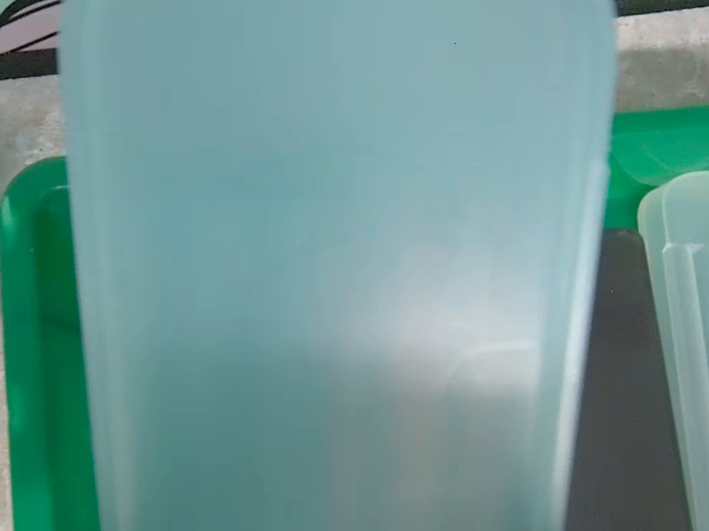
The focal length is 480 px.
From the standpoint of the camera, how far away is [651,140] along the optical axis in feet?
0.77

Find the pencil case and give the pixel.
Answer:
[336,302]

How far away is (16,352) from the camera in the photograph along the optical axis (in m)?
0.16

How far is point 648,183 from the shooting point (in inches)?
10.04

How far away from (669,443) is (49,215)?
276 mm

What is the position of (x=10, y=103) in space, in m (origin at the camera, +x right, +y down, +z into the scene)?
(-0.164, -0.072, 0.223)

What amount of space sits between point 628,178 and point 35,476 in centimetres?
28.2

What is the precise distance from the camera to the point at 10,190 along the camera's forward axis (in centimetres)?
16.5

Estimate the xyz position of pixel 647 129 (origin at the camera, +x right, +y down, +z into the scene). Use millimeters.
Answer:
(131, -57, 230)

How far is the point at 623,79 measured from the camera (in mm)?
310

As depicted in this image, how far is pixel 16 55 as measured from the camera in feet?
0.78

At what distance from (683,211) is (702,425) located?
98 millimetres

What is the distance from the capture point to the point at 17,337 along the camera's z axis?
0.16m

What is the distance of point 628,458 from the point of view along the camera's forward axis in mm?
221
